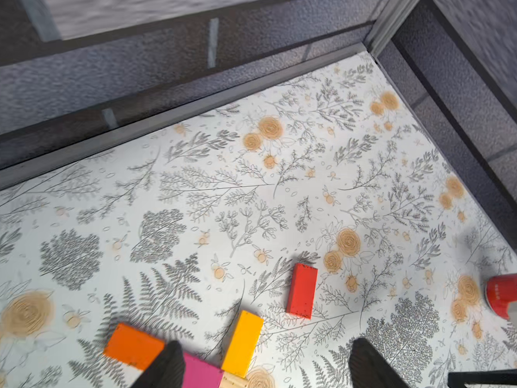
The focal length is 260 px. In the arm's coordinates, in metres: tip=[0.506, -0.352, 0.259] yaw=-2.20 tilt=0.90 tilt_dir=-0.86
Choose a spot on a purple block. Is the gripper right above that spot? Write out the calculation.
Purple block: at (202, 377)
Spot straight below the gripper: (210, 330)
Error right in the image ~ -0.006 m
Error up in the image ~ -0.041 m
Image right, in the arm's axes = (cos(yaw), sin(yaw)) = (cos(-2.20), sin(-2.20)) = (-0.589, -0.808)
Image up, in the arm's axes = (-sin(yaw), cos(yaw)) = (0.808, -0.589)
Move = error right * image right + error up * image up = -0.006 * (-0.589, -0.808) + (-0.041) * (0.808, -0.589) = (-0.030, 0.029) m
New position = tip + move = (0.506, -0.352) + (-0.030, 0.029) = (0.476, -0.323) m
Distance to move = sqrt((-0.030)**2 + 0.029**2) = 0.042 m
Lined up (within 0.02 m)? 0.042 >= 0.02, so no
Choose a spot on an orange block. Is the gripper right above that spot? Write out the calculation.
Orange block: at (135, 348)
Spot straight below the gripper: (210, 330)
Error right in the image ~ -0.075 m
Error up in the image ~ -0.014 m
Image right, in the arm's axes = (cos(yaw), sin(yaw)) = (cos(-2.20), sin(-2.20)) = (-0.589, -0.808)
Image up, in the arm's axes = (-sin(yaw), cos(yaw)) = (0.808, -0.589)
Move = error right * image right + error up * image up = -0.075 * (-0.589, -0.808) + (-0.014) * (0.808, -0.589) = (0.033, 0.069) m
New position = tip + move = (0.506, -0.352) + (0.033, 0.069) = (0.539, -0.283) m
Distance to move = sqrt(0.033**2 + 0.069**2) = 0.076 m
Lined up (within 0.02 m)? 0.076 >= 0.02, so no
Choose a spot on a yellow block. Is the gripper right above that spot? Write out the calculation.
Yellow block: at (238, 358)
Spot straight below the gripper: (210, 330)
Error right in the image ~ 0.032 m
Error up in the image ~ -0.026 m
Image right, in the arm's axes = (cos(yaw), sin(yaw)) = (cos(-2.20), sin(-2.20)) = (-0.589, -0.808)
Image up, in the arm's axes = (-sin(yaw), cos(yaw)) = (0.808, -0.589)
Move = error right * image right + error up * image up = 0.032 * (-0.589, -0.808) + (-0.026) * (0.808, -0.589) = (-0.040, -0.011) m
New position = tip + move = (0.506, -0.352) + (-0.040, -0.011) = (0.466, -0.363) m
Distance to move = sqrt((-0.040)**2 + (-0.011)**2) = 0.041 m
Lined up (within 0.02 m)? 0.041 >= 0.02, so no
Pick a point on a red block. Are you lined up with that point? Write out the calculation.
Red block: at (300, 305)
Spot straight below the gripper: (210, 330)
Error right in the image ~ 0.108 m
Error up in the image ~ 0.027 m
Image right, in the arm's axes = (cos(yaw), sin(yaw)) = (cos(-2.20), sin(-2.20)) = (-0.589, -0.808)
Image up, in the arm's axes = (-sin(yaw), cos(yaw)) = (0.808, -0.589)
Move = error right * image right + error up * image up = 0.108 * (-0.589, -0.808) + 0.027 * (0.808, -0.589) = (-0.042, -0.103) m
New position = tip + move = (0.506, -0.352) + (-0.042, -0.103) = (0.464, -0.455) m
Distance to move = sqrt((-0.042)**2 + (-0.103)**2) = 0.111 m
Lined up (within 0.02 m)? 0.111 >= 0.02, so no
